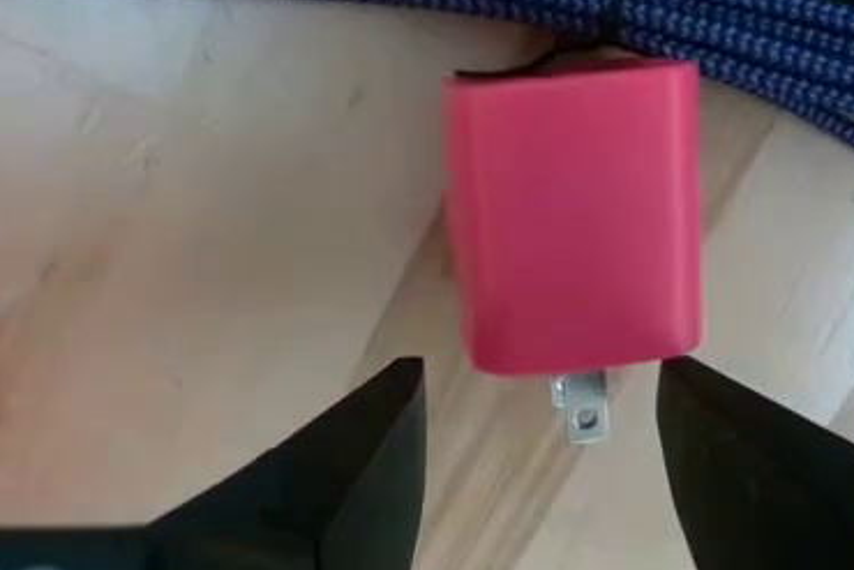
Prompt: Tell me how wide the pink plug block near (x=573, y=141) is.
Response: 3.3 cm.

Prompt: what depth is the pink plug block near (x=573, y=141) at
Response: 9.3 cm.

